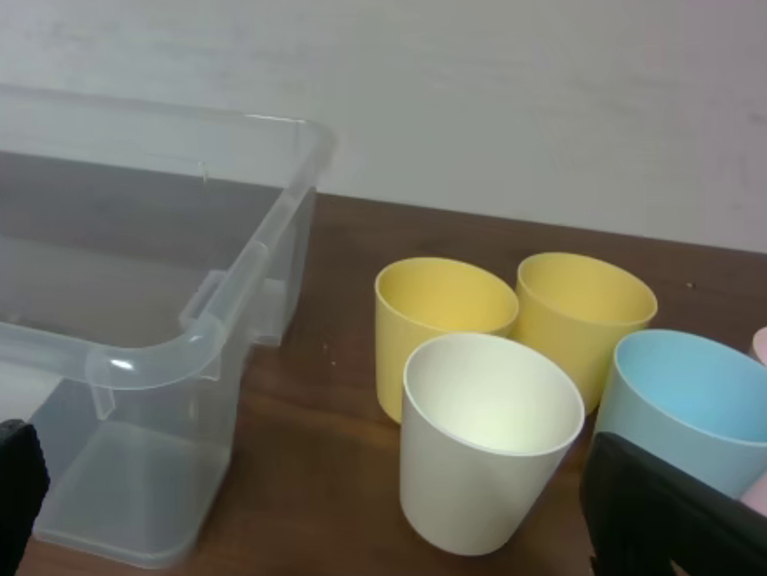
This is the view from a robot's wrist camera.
1. If every pixel's x were replaced by width minus x, which side would the light blue bowl seen at (698,402) land on, left or right?
Left
2. Suppose someone pokes the container seen at (53,281) so it slides right in the picture; does it go toward the centre or away from the centre of the frame?
Toward the centre
